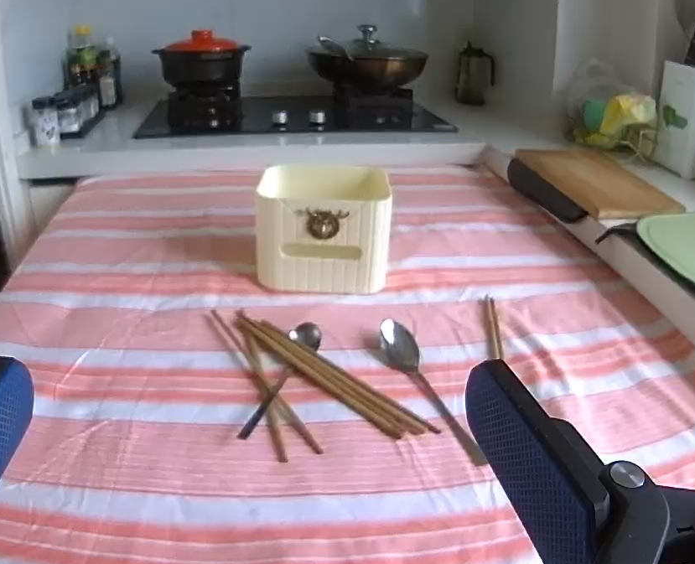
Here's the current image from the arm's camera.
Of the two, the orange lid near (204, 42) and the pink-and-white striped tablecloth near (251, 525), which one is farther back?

orange lid

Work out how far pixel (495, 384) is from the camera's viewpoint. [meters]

0.109

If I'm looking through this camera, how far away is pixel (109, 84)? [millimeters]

1274

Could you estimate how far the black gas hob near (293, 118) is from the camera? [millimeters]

1206

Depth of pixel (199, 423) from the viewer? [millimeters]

442

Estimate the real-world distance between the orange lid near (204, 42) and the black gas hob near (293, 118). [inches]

11.5

